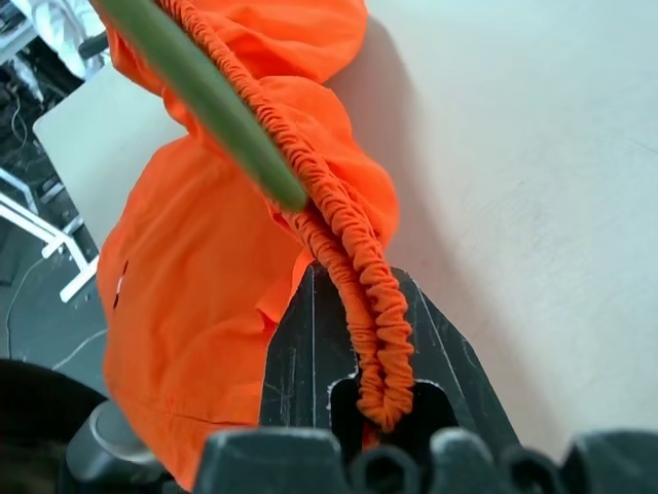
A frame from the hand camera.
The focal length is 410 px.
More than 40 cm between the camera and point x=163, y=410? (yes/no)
no
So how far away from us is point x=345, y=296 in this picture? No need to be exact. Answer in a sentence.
Point x=345, y=296 appears at a camera distance of 7 cm.
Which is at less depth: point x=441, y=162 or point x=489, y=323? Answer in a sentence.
Looking at point x=441, y=162 and point x=489, y=323, the camera sits closer to point x=489, y=323.
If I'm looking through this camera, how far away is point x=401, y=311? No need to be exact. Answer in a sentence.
The range from the camera to point x=401, y=311 is 6 cm.
